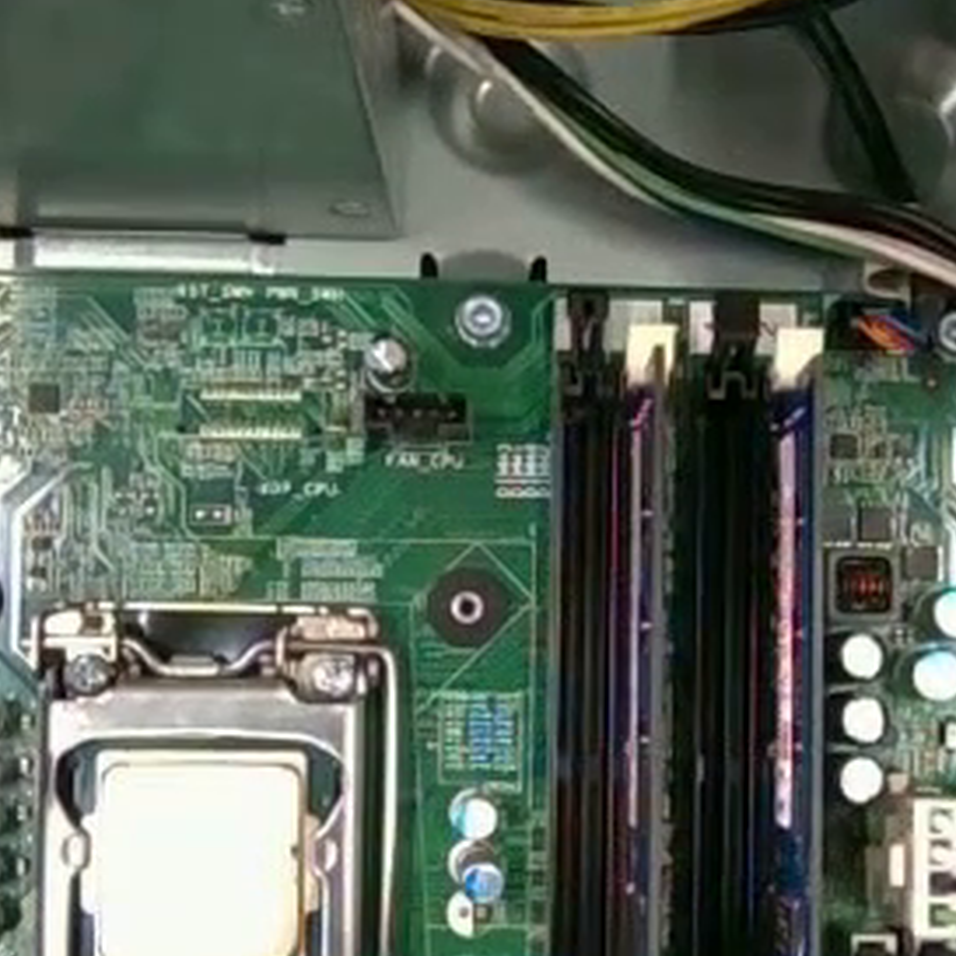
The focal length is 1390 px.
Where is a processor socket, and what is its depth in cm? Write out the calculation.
Position in the image: (201, 863)
Endpoints: (40, 850), (383, 850)
Span in the image = 383 − 40 = 343 px
Actual span ≈ 4.9 cm
Depth = focal length × actual span ÷ span in the image = 1390 × 4.9 ÷ 343 = 19.9 cm
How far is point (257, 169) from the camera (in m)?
0.191
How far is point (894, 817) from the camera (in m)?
0.196
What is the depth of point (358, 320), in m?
0.209
